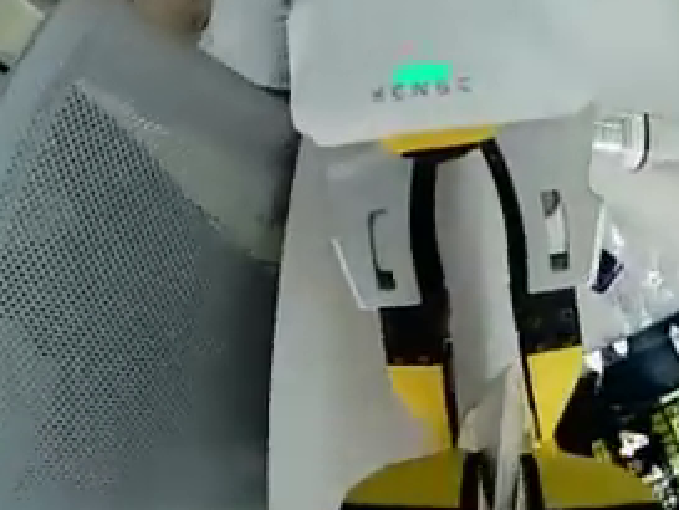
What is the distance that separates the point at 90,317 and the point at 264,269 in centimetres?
12.0

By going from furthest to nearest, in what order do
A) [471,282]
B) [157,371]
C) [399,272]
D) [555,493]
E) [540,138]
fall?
1. [157,371]
2. [471,282]
3. [399,272]
4. [540,138]
5. [555,493]

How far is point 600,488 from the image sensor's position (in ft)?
0.259

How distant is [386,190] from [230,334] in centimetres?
21.8

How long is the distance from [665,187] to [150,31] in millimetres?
299

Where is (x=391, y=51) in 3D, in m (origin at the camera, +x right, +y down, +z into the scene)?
(0.008, -0.036, 0.089)

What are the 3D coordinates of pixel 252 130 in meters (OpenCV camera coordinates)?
(-0.058, -0.076, 0.324)

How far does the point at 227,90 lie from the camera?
30.1 cm

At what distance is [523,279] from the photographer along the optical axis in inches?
6.41

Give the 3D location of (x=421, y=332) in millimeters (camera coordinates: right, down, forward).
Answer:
(27, 26, 176)

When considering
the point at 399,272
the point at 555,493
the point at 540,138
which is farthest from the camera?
the point at 399,272

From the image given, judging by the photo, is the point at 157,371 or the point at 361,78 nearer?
the point at 361,78

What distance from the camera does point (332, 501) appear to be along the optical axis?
274mm

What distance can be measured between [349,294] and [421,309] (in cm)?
12.4

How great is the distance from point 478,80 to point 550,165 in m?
0.072

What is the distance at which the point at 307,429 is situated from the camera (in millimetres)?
286

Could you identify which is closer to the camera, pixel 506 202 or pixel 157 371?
pixel 506 202

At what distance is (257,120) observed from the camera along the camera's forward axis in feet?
1.067

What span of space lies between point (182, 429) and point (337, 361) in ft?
0.434

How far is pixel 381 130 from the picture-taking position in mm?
95

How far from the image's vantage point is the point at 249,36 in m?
0.102

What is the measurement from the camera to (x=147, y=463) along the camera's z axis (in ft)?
1.046

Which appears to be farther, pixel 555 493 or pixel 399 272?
pixel 399 272
